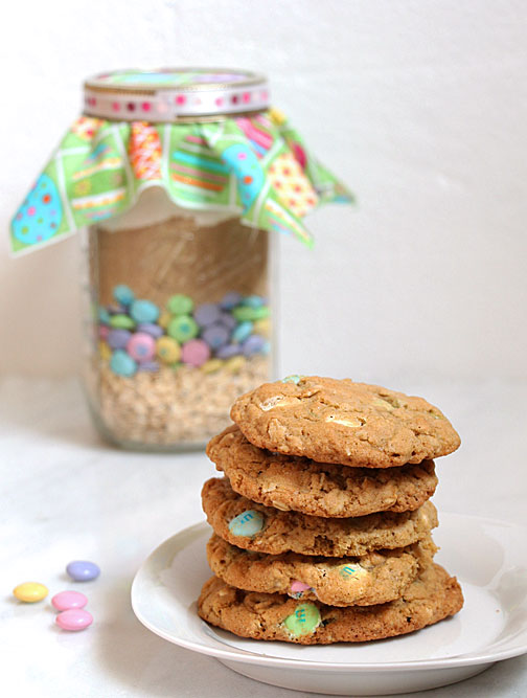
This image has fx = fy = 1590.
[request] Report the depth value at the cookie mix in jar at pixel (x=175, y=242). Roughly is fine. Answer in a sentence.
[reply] The distance between the camera and the cookie mix in jar at pixel (x=175, y=242) comes out to 72 cm.
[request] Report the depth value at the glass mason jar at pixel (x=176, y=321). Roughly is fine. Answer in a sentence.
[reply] The distance between the camera and the glass mason jar at pixel (x=176, y=321) comes out to 72 cm.
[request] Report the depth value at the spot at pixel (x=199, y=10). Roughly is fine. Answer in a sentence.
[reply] The distance between the camera and the spot at pixel (x=199, y=10) comes out to 79 cm.
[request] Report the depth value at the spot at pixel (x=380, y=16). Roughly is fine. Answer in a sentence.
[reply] The distance between the camera and the spot at pixel (x=380, y=16) comes out to 79 cm.
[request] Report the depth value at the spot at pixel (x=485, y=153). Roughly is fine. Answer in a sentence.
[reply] The distance between the camera and the spot at pixel (x=485, y=153) comes out to 81 cm.
